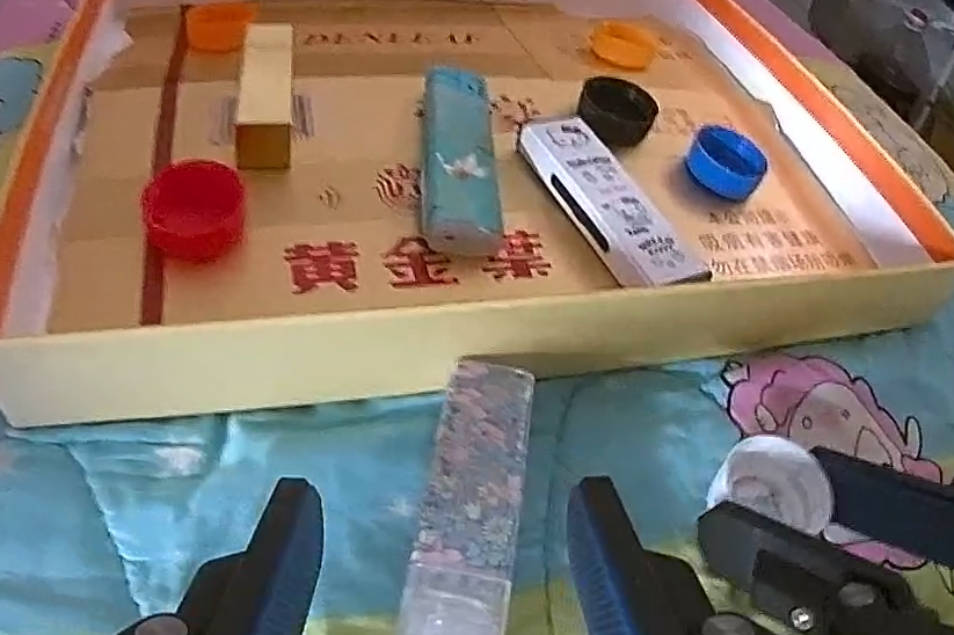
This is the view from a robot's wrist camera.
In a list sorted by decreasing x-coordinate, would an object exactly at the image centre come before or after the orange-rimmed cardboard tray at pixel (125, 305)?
before
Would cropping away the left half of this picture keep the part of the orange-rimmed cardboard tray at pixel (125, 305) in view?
no
